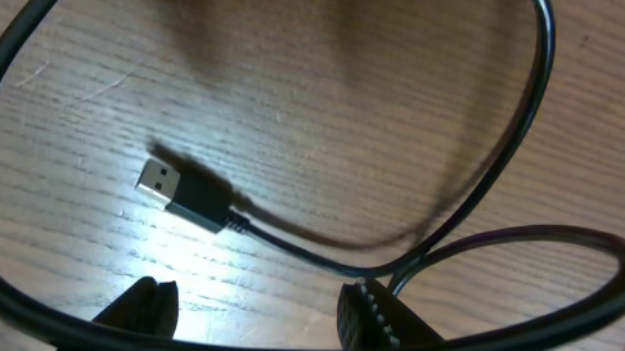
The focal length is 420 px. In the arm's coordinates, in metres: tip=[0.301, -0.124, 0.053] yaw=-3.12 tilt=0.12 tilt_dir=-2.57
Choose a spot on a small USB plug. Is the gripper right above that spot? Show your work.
Small USB plug: at (194, 197)
Where the gripper would land: (238, 180)
Error right in the image ~ -0.015 m
Error up in the image ~ -0.003 m
Image right, in the arm's axes = (cos(yaw), sin(yaw)) = (cos(-3.12), sin(-3.12)) = (-1.000, -0.022)
Image up, in the arm's axes = (-sin(yaw), cos(yaw)) = (0.022, -1.000)
Move = error right * image right + error up * image up = -0.015 * (-1.000, -0.022) + (-0.003) * (0.022, -1.000) = (0.015, 0.003) m
Target = tip + move = (0.301, -0.124) + (0.015, 0.003) = (0.316, -0.121) m
Distance to move = sqrt(0.015**2 + 0.003**2) = 0.015 m
Lined up (within 0.02 m)? 0.015 < 0.02, so yes
